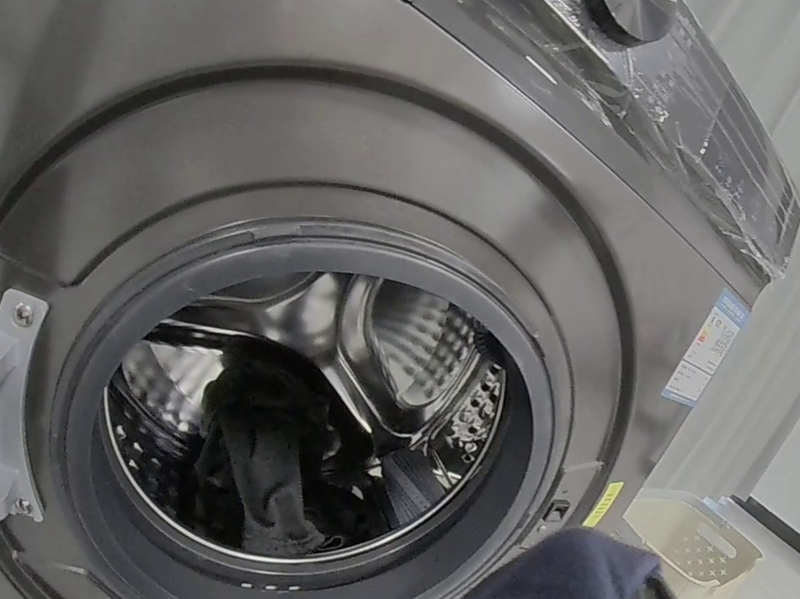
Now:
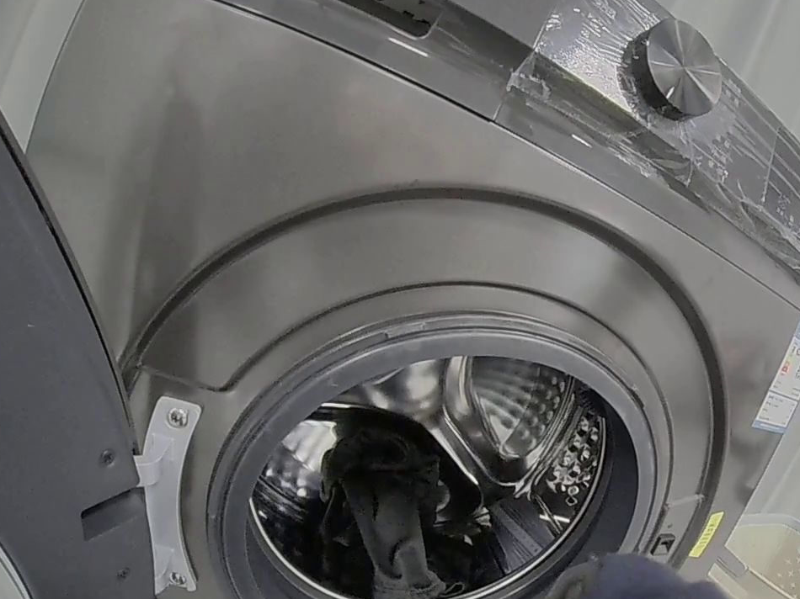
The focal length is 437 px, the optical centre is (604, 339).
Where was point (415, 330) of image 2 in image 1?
[290, 233]
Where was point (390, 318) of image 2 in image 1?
[267, 216]
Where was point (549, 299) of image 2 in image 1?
[453, 222]
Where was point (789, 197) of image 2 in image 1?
[730, 156]
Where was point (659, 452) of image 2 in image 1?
[558, 411]
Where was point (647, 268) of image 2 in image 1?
[566, 206]
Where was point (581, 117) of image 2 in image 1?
[514, 19]
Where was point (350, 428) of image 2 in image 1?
[235, 358]
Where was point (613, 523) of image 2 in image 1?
[503, 483]
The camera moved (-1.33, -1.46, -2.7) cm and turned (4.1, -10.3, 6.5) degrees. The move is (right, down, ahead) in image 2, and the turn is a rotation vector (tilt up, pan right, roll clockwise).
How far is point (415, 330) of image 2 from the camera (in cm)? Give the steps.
Match in image 1: (290, 233)
Lens distortion: too large to triangulate
Depth ≈ 21.5 cm
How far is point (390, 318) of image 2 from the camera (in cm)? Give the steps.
Match in image 1: (267, 216)
Lens distortion: too large to triangulate
Depth ≈ 21.2 cm
